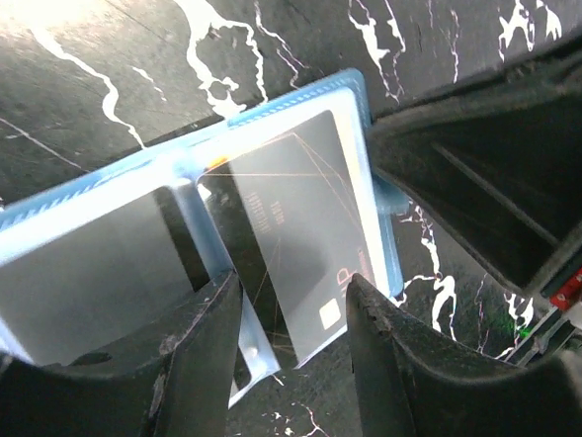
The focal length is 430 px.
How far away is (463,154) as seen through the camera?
5.12 inches

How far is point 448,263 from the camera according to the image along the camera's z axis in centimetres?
22.7

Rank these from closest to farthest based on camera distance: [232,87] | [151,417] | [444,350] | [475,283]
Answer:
1. [151,417]
2. [444,350]
3. [232,87]
4. [475,283]

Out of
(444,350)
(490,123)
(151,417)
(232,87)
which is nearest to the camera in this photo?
(151,417)

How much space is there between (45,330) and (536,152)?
0.141m

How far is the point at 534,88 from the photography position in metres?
0.101

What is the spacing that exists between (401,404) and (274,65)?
0.116m

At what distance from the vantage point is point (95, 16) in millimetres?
116

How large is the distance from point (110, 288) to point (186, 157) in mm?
44

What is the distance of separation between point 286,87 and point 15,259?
98 millimetres

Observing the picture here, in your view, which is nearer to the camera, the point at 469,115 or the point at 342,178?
the point at 469,115

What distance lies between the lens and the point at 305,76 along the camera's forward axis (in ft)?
0.504

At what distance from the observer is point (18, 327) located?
0.112m

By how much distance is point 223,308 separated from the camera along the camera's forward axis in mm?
113

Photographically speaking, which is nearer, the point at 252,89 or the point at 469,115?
the point at 469,115

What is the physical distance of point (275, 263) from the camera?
151mm

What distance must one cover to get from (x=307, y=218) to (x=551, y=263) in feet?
0.252

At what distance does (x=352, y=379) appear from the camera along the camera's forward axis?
211mm

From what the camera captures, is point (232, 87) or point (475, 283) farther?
point (475, 283)

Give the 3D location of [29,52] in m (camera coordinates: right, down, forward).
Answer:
(-0.067, -0.042, 0.110)

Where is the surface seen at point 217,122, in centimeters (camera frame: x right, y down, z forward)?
(-2.4, -3.1, 14.1)

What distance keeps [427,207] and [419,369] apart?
0.091 m

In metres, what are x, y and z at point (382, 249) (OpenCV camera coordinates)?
(0.039, 0.013, 0.181)
